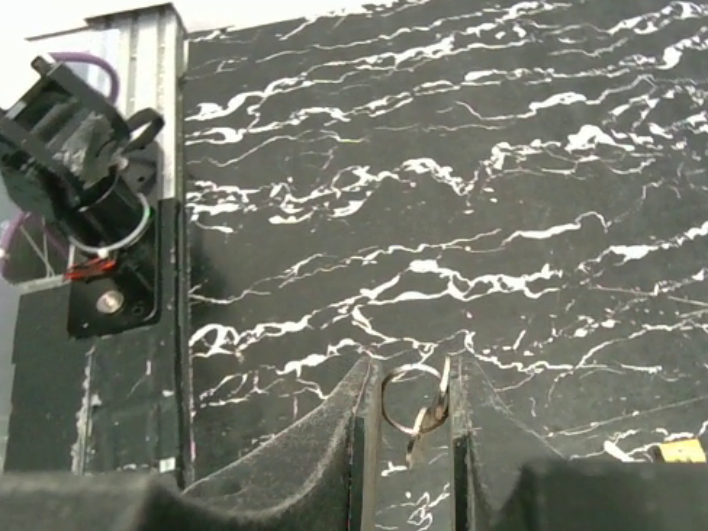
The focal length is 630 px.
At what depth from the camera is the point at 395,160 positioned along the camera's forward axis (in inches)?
22.07

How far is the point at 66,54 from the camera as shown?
695 mm

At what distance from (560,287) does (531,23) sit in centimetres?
32.0

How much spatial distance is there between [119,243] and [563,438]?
0.38 metres

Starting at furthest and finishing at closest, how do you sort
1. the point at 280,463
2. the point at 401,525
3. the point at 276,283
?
the point at 276,283
the point at 401,525
the point at 280,463

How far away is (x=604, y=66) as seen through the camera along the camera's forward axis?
58.4 cm

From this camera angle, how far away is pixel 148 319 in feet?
1.67

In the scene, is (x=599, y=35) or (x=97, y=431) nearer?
(x=97, y=431)

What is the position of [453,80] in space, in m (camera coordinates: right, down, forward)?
(0.097, -0.178, 0.606)

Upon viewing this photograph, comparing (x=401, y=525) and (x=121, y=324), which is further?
(x=121, y=324)

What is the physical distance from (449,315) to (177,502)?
1.409 ft

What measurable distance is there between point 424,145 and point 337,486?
1.614 ft

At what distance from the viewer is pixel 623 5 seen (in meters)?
0.63

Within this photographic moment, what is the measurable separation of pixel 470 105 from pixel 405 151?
0.266ft

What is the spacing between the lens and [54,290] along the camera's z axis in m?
0.54

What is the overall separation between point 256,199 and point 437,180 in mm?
157

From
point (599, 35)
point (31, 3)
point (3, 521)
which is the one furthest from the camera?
point (31, 3)

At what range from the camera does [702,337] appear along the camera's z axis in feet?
1.35

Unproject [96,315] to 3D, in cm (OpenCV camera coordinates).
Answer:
(-19.6, 4.0, 51.8)

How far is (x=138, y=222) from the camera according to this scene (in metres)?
0.54

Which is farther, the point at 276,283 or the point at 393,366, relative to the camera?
the point at 276,283

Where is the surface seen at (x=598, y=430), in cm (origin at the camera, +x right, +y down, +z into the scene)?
(16.1, 10.9, 39.2)

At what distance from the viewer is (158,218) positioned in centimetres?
56.5
